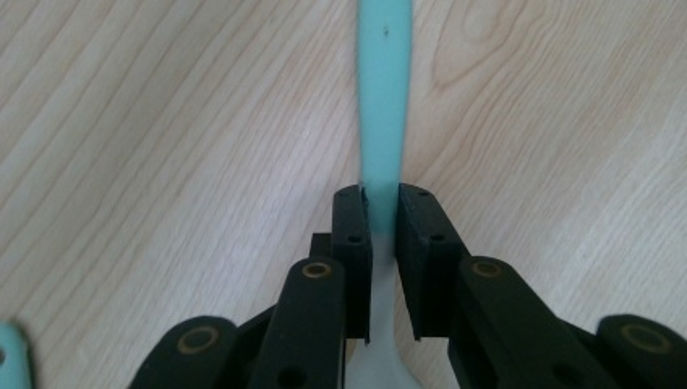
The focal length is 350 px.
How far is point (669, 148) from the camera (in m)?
0.12
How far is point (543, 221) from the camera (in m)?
0.11
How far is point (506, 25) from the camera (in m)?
0.12
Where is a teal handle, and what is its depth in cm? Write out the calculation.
Position in the image: (388, 96)
Opposite edges: (360, 117), (405, 117)
Size in the image = 405 - 360 = 45 px
Actual size ≈ 1.3 cm
Distance = focal length × actual size / size in the image = 350 × 1.3 / 45 = 10.1 cm
